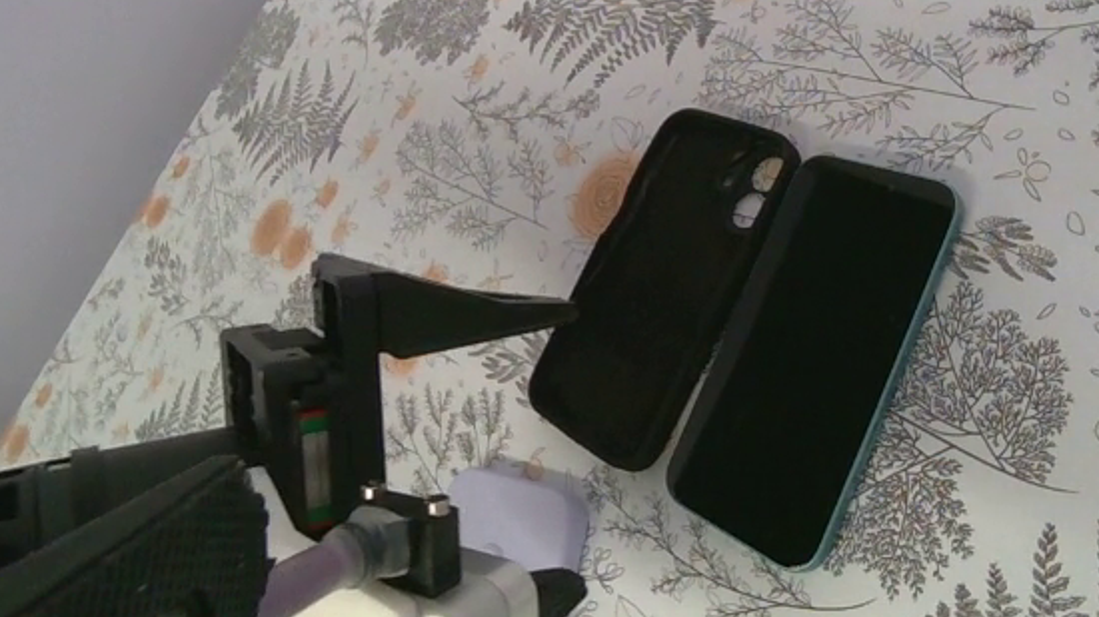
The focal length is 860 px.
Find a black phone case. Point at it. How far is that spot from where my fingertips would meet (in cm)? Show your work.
Where the fingertips would meet: at (696, 510), depth ≈ 9.5 cm
Black phone case: at (620, 368), depth ≈ 36.5 cm
Ahead = object depth - fingertip depth = 36.5 - 9.5 = 27.0 cm
Right of the fingertips ≈ -2.7 cm
Down from the fingertips ≈ 3.5 cm
Distance = √(ahead² + right² + down²) = √(27.0² + (-2.7)² + 3.5²) = 27.4 cm
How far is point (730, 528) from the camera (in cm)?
30.6
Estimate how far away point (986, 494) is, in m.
0.272
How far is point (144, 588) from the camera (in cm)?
7.5
